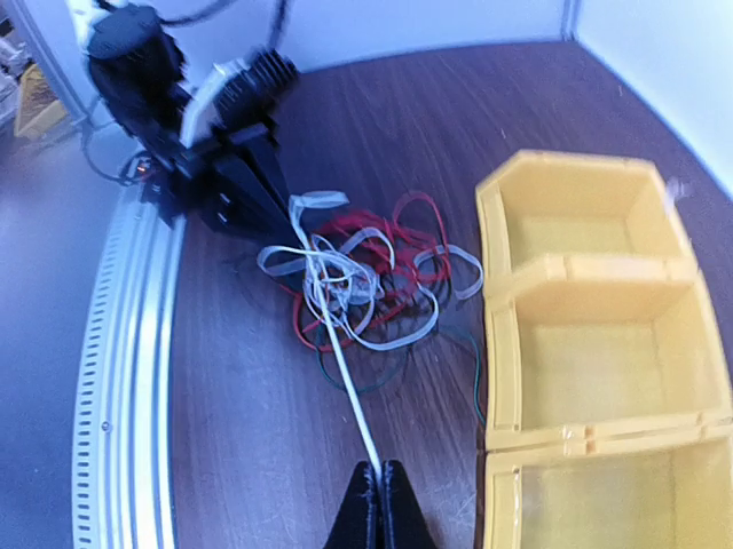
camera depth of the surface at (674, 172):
0.390 m.
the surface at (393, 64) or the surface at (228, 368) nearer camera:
The surface at (228, 368).
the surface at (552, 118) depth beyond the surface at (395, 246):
0.086 m.
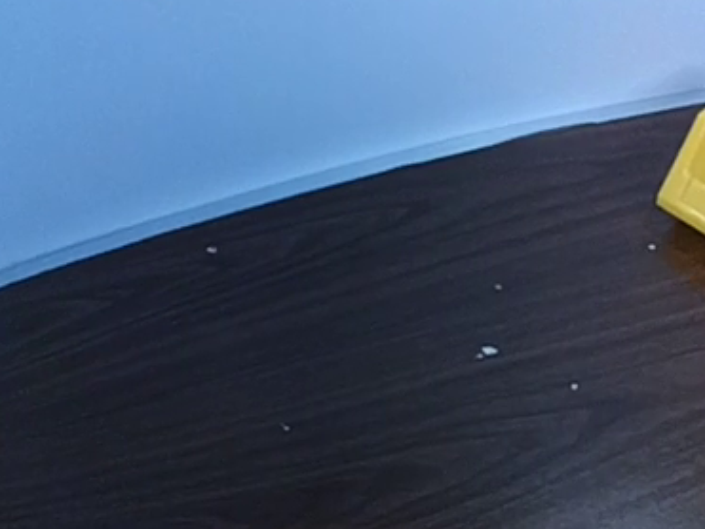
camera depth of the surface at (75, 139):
0.442 m.
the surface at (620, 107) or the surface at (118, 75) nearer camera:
The surface at (118, 75).
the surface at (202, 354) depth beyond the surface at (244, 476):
0.060 m.
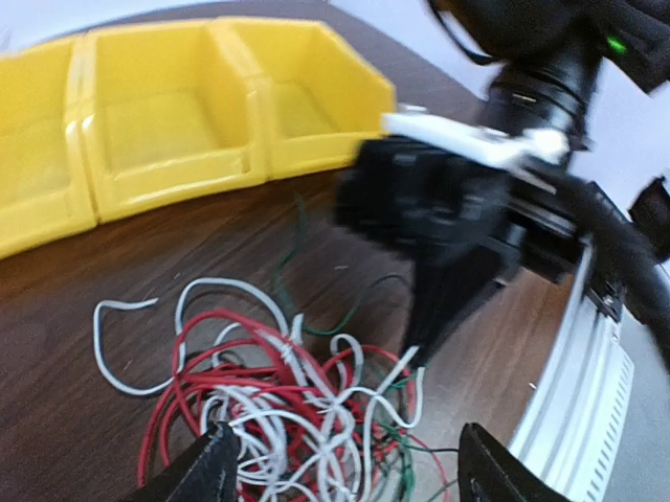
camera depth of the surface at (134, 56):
0.242 m.
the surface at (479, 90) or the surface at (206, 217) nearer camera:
The surface at (206, 217).
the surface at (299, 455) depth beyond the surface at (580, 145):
0.026 m.
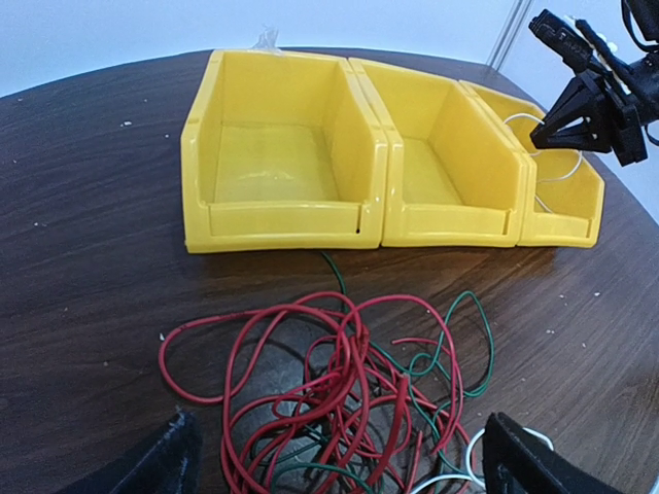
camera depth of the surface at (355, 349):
0.160 m.
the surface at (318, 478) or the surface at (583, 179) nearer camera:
The surface at (318, 478).
